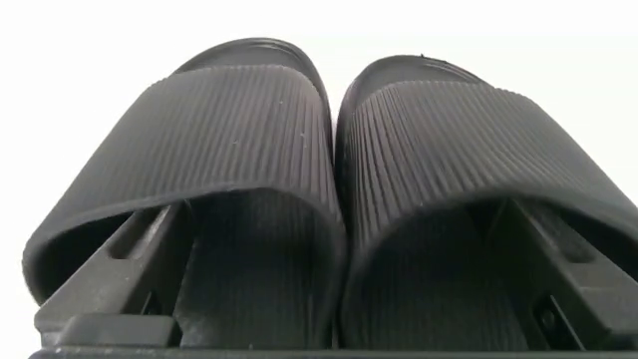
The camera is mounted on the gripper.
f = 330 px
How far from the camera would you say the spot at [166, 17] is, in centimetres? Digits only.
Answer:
22.9
